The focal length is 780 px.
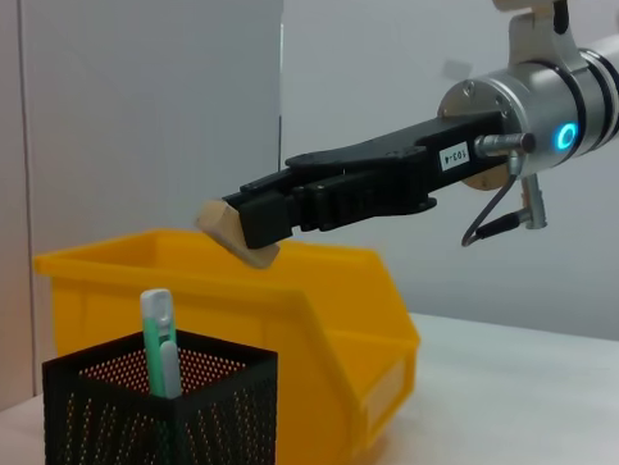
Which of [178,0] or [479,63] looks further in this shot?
[479,63]

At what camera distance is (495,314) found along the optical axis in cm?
91.1

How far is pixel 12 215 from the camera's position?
54.6cm

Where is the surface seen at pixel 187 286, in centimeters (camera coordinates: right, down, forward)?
(-7.0, 3.1, 44.8)

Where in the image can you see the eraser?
(236, 226)

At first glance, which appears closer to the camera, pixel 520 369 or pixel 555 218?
pixel 520 369

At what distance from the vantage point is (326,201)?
1.098 feet

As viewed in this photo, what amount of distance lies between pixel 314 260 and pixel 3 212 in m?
0.218

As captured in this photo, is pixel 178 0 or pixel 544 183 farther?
pixel 544 183

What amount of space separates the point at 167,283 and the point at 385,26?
0.536 m

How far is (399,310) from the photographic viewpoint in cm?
54.3

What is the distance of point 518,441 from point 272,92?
1.673 ft

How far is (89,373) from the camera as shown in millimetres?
343

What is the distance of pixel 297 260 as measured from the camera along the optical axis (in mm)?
561

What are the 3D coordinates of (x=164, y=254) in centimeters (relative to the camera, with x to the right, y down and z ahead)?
(-11.1, 1.7, 59.8)

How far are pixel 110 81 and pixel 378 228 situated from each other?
39.7cm

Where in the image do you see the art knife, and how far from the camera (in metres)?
(160,343), 0.363 metres

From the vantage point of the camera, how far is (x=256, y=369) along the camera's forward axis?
32.9cm

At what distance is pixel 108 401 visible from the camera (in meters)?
0.300
